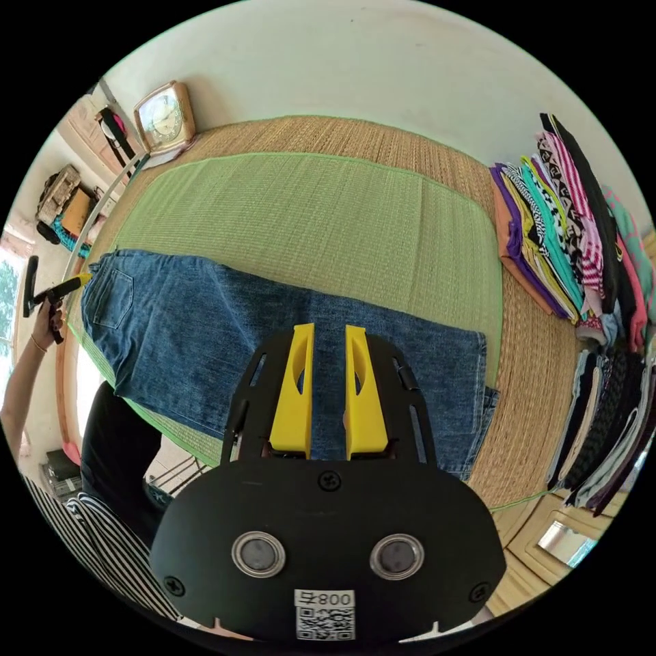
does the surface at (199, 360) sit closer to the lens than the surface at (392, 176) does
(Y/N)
Y
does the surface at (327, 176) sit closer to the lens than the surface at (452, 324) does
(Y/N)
N
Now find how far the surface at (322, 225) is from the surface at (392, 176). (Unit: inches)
9.4 in
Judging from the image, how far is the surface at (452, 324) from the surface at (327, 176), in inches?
16.5 in
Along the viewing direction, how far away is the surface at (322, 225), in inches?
13.4 in
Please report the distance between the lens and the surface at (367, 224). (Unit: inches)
13.3 in
